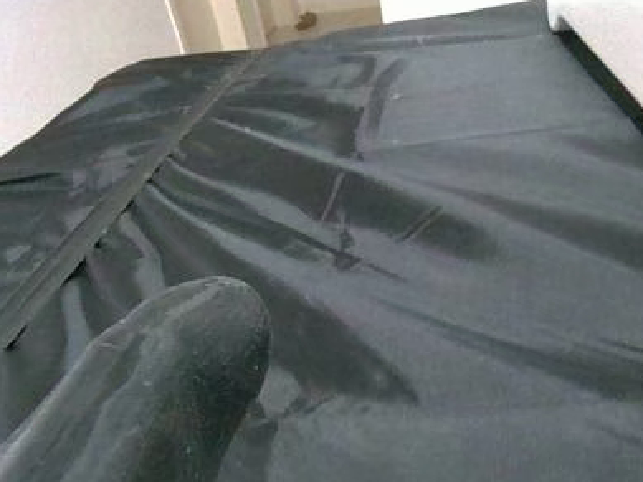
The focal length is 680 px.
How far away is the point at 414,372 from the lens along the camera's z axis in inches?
10.10

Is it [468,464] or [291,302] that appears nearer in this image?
[468,464]

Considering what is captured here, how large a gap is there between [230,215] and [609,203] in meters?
0.212

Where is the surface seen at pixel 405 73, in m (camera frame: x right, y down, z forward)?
(0.075, -0.147, 0.590)

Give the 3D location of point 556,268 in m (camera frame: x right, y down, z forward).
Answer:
(0.107, 0.012, 0.293)

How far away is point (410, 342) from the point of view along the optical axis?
0.885 feet

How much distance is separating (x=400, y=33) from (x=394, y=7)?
0.099 feet

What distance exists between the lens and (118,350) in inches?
2.95

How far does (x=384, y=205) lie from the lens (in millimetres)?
375

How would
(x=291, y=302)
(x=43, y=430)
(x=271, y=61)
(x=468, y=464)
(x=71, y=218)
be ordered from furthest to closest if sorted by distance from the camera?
(x=271, y=61) > (x=71, y=218) > (x=291, y=302) > (x=468, y=464) > (x=43, y=430)

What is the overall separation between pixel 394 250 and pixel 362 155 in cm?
12.7

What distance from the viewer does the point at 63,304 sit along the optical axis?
0.348 meters

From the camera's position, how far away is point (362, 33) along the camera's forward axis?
723mm

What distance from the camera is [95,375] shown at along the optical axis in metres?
0.071

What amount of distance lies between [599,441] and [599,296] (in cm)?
7.9

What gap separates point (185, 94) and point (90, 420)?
1.965ft

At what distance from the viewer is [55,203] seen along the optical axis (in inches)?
18.26

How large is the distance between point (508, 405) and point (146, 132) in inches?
16.18

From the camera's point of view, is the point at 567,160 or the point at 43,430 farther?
the point at 567,160

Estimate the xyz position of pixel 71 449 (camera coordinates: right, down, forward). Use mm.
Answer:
(-22, 19, 63)

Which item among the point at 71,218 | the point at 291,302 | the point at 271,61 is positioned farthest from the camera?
the point at 271,61

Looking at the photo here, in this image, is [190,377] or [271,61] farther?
[271,61]

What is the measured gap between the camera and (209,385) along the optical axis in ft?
0.265
